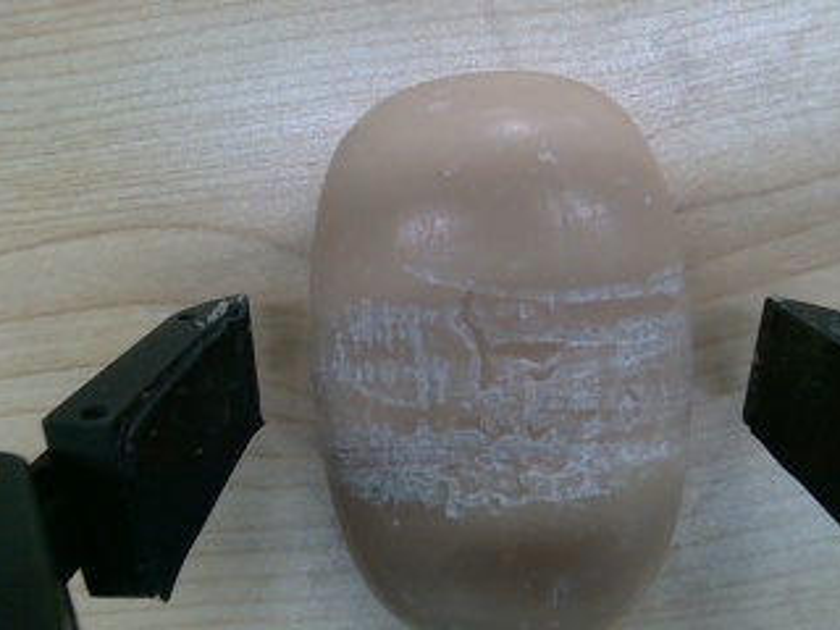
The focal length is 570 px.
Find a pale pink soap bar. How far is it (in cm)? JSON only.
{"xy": [502, 339], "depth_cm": 7.7}
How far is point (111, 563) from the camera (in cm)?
6.3
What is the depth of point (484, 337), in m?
0.08
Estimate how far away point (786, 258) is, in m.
0.10
